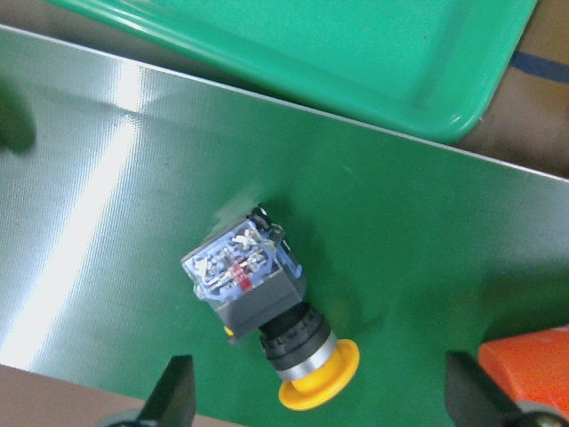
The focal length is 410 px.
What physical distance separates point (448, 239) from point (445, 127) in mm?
64

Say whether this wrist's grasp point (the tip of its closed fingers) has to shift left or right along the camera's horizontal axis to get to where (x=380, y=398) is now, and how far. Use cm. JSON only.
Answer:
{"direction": "right", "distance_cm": 3.2}

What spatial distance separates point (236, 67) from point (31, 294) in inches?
5.68

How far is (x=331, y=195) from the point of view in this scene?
17.4 cm

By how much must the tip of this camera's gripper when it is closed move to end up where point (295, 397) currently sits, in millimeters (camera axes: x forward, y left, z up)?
(3, 8, -14)

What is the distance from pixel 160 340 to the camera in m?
0.19

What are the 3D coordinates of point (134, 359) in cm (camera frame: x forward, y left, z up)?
(19.3, 7.3, -7.0)

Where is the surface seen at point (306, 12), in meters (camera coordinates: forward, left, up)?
(0.220, -0.009, 0.106)

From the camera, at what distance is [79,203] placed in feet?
0.59

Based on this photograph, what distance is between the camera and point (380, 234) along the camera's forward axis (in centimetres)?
17.7

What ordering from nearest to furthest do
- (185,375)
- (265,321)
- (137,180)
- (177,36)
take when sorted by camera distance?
(185,375) < (265,321) < (137,180) < (177,36)

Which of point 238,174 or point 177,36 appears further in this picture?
point 177,36

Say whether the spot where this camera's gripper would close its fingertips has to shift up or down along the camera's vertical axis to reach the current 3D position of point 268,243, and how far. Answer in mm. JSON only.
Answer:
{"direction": "up", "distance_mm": 48}

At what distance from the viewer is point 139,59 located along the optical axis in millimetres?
226

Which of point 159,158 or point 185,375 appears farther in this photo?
point 159,158

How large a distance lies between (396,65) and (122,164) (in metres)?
0.15

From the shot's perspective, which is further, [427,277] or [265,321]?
[427,277]

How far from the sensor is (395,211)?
175 mm

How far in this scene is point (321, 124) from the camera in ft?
0.55

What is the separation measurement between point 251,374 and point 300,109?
0.402ft

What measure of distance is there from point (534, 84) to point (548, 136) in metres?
0.03

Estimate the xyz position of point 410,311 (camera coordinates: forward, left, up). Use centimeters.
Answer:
(18.4, -5.4, -4.5)

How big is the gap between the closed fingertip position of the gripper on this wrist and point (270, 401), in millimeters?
50

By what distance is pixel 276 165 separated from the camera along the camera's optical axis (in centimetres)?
17.2

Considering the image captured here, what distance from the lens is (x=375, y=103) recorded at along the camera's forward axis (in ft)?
0.70

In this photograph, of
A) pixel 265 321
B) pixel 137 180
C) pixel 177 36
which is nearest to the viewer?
pixel 265 321

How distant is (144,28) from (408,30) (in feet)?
0.45
